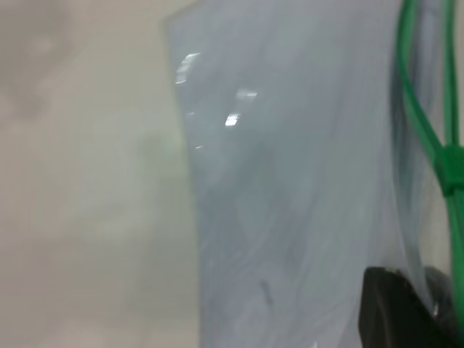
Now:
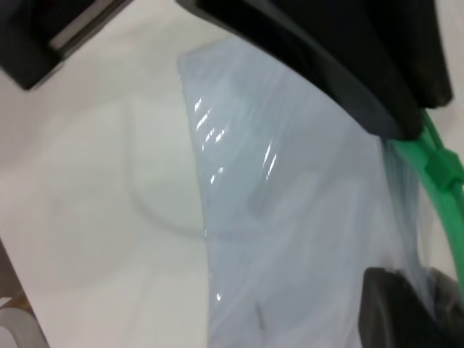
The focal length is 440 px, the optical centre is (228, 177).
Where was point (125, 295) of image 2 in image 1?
[88, 332]
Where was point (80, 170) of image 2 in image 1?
[30, 204]
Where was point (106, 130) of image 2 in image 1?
[53, 158]
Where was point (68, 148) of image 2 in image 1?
[16, 182]
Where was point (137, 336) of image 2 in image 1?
out of view
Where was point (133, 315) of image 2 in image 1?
out of view
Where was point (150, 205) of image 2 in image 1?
[105, 232]
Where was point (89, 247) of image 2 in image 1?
[47, 285]
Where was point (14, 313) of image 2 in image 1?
out of view
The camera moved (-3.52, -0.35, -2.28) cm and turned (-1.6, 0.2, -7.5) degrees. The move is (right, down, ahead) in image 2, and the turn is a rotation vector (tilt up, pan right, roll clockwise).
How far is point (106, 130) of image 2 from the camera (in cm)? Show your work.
Same point in image 1: (53, 158)
Lens distortion: small
Corrected for the turn = (53, 158) rotated by (1.6, -0.2, 7.5) degrees = (56, 123)
Shift in x = 56 - 106 = -50 px
Pixels from centre = 56 - 228 = -172 px
Depth = (focal length * move right - pixels from centre * move ahead) / shift = (440 * (-3.52) - (-172) * (-2.28)) / (-50) = (-1548.8 - 392.16) / (-50) = -1940.96 / (-50) = 38.8 cm
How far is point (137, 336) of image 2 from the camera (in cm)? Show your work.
Same point in image 1: out of view, so can't triangulate
Depth ≈ 34.0 cm
